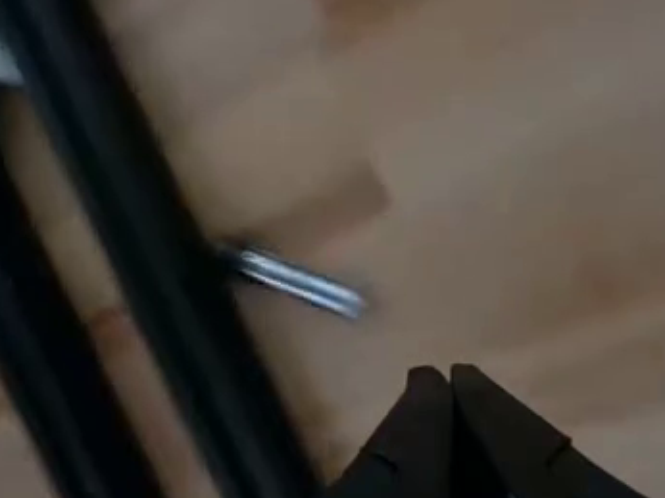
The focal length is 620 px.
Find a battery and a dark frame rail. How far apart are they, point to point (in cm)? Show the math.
Battery: at (300, 285), depth ≈ 16.7 cm
Dark frame rail: at (123, 245), depth ≈ 16.6 cm
Offset in the image plane ≈ 4.9 cm
Depth offset = 16.7 − 16.6 = 0.1 cm
Distance = √(offset in the image plane² + depth offset²) = √(4.9² + 0.1²) = 4.9 cm
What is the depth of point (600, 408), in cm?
15.4
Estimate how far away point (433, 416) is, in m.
0.08
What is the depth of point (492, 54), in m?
0.15
